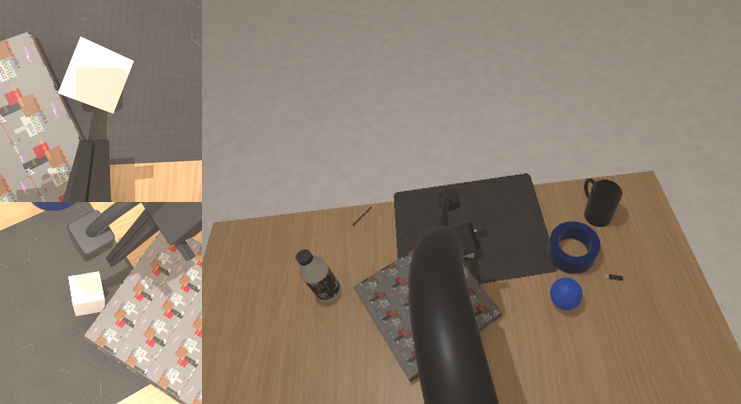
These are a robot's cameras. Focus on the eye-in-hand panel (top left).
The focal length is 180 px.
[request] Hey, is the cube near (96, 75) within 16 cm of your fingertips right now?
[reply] Yes.
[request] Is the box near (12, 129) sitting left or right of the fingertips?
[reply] Left.
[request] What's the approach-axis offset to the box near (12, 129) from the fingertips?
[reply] About 4.9 cm.
